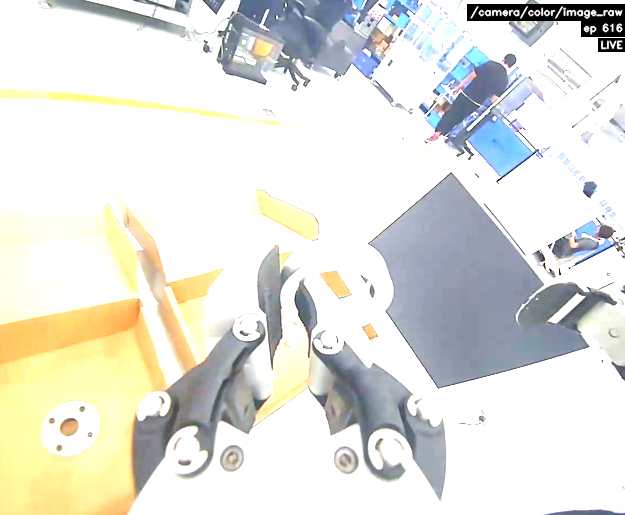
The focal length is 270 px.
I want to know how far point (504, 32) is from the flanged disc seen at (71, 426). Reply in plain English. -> I get 709 centimeters.
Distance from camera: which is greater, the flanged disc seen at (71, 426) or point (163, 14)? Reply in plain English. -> Point (163, 14), it's more distant.
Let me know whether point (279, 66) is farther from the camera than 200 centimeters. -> yes
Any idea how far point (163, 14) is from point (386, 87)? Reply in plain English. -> About 437 centimeters, straight-line.
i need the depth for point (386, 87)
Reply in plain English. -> 544 centimeters from the camera.
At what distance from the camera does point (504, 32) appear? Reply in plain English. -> Approximately 473 centimeters.
